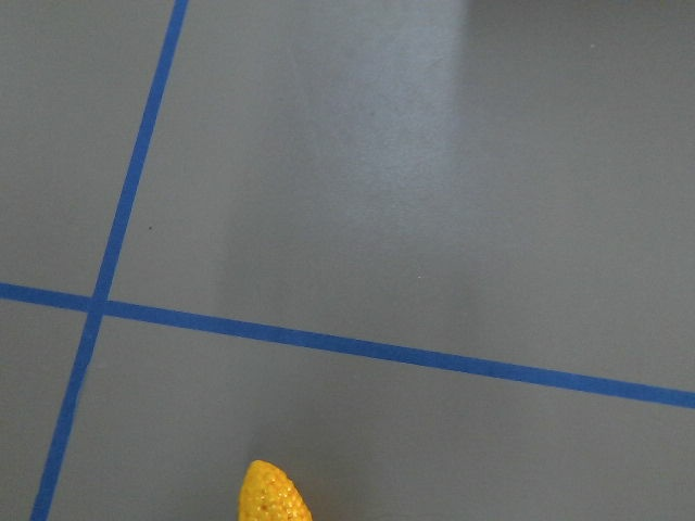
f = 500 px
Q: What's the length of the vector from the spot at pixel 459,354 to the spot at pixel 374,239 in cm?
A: Around 8.6 cm.
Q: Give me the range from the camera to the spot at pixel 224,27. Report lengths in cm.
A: Roughly 34.7 cm from the viewpoint.
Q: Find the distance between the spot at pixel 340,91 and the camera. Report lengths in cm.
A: 33.4 cm, roughly.
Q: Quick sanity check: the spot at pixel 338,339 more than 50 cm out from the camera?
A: No
